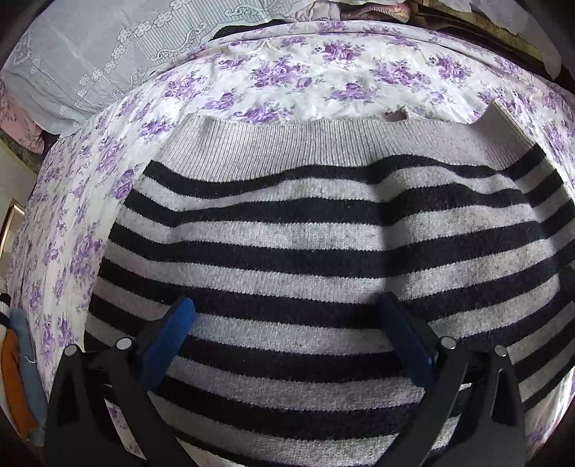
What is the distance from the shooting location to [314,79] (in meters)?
0.21

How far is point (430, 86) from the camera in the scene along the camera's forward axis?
0.17 metres

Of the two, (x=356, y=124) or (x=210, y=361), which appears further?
(x=356, y=124)

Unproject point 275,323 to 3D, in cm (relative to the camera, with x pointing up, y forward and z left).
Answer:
(-4.2, 10.2, 0.5)

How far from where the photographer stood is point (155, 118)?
24.6 cm

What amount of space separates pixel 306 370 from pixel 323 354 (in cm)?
1.1

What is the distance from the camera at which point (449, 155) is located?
4.87 inches

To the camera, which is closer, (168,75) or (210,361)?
(210,361)

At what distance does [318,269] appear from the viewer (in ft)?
0.35

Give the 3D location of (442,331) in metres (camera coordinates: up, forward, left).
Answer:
(-0.044, 0.076, -0.073)

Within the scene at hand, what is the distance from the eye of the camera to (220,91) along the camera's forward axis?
0.24 meters

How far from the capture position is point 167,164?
150 mm

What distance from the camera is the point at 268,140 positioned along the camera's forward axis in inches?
6.31

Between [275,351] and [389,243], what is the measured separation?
78mm

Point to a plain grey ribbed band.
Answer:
(323, 147)

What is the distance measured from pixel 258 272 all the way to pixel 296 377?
5.7cm

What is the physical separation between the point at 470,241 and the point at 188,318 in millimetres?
154

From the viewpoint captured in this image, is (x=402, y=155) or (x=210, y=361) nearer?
(x=210, y=361)
